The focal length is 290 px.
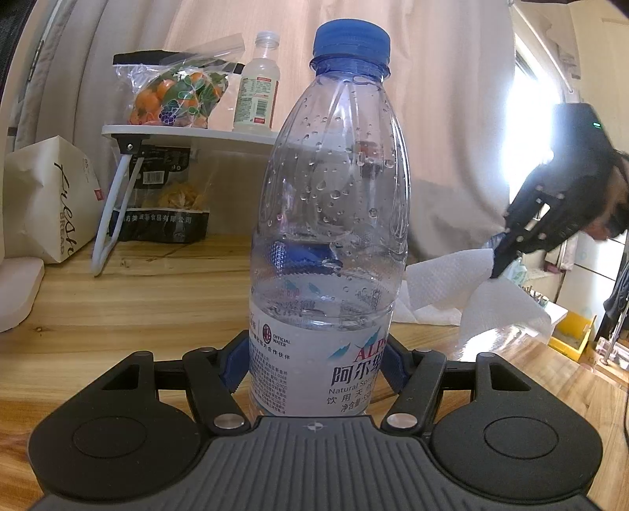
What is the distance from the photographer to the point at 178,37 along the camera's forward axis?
0.442 meters

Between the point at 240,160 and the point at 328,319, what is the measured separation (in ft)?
2.007

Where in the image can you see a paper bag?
(51,197)

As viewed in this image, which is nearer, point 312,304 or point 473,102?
point 312,304

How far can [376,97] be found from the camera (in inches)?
3.57

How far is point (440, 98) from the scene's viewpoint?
2.539 feet

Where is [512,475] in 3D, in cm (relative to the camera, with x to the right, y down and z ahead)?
(3.9, 4.1, 3.7)

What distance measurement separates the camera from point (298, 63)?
59.9 cm

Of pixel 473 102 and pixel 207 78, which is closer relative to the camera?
pixel 207 78

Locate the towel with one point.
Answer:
(452, 283)

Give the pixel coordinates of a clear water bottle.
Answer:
(326, 220)

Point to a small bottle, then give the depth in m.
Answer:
(258, 87), 0.377 m

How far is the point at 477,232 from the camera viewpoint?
0.844m

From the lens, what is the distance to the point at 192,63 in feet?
1.066

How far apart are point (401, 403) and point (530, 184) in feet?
1.000

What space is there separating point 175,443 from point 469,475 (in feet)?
0.197

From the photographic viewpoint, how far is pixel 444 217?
87.7cm

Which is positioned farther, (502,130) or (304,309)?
(502,130)

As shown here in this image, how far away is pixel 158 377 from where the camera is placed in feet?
0.260

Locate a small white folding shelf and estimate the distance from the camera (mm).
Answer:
(189,134), 310 mm

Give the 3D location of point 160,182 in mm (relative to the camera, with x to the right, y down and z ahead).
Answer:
(-310, -170, 516)

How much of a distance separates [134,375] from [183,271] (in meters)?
0.371
